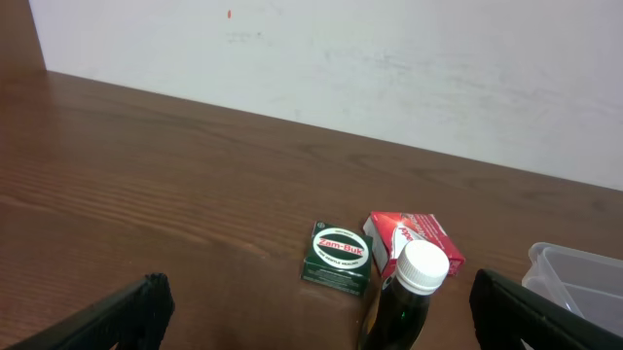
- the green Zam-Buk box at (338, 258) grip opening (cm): 6.0
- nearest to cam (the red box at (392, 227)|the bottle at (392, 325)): bottle
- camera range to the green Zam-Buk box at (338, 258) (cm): 29.7
